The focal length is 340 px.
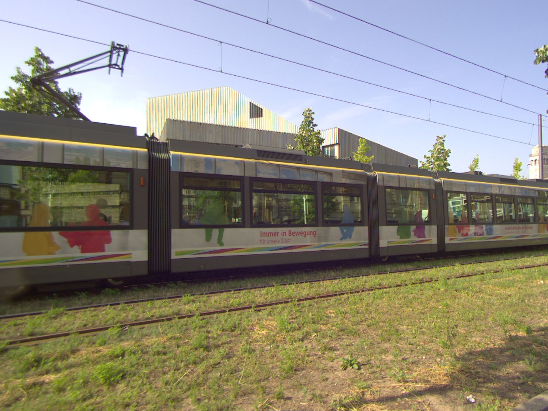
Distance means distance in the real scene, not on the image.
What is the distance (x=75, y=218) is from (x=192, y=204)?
92.9 inches

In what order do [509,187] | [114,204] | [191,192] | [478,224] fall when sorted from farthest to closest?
1. [509,187]
2. [478,224]
3. [191,192]
4. [114,204]

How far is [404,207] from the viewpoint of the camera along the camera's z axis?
1153 centimetres

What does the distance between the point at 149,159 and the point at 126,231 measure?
1604 millimetres

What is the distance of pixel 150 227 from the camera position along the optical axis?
7553 mm

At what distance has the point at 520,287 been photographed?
22.1 ft

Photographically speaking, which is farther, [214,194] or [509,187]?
[509,187]

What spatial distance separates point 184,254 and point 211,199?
1428 millimetres

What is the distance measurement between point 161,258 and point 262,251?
2.53 m

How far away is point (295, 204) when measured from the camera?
12163 mm

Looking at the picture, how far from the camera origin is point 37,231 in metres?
6.68

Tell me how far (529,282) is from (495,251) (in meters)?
7.58

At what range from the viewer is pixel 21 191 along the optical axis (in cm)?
656

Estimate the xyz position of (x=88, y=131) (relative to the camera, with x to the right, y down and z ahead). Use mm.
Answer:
(-3932, -1514, 7361)

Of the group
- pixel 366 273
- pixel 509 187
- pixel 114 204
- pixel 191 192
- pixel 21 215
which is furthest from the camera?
pixel 509 187

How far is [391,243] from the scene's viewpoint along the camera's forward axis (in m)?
11.3

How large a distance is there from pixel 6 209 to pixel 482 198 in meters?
15.5

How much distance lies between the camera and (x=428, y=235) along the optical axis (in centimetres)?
1207

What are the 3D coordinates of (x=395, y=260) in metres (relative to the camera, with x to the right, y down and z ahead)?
(4.05, 1.76, 11.03)

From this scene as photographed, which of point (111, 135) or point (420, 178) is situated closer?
point (111, 135)

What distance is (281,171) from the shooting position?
931cm

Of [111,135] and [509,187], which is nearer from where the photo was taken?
[111,135]

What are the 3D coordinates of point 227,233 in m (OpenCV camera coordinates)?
(-1.15, 0.65, 8.42)
